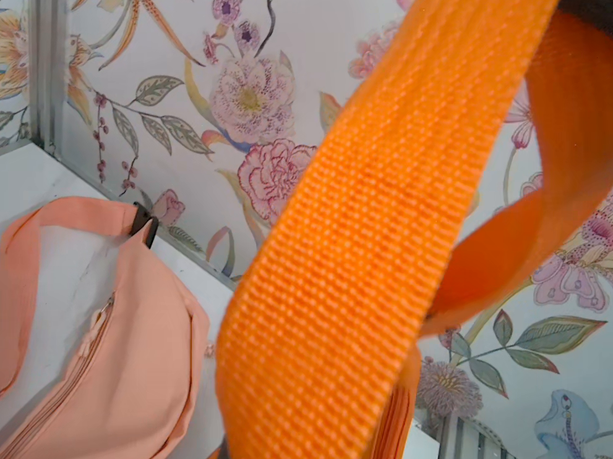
distance from point [65, 296] to the orange strap at [347, 252] in inches? Digits only.
19.4
distance from point [490, 457] to point [310, 35] in inches? Digits only.
20.7
distance from point [35, 438] to point [309, 71] in inches? Digits only.
16.4
distance from point [342, 118] to point [64, 146] in inches? Digits only.
28.2
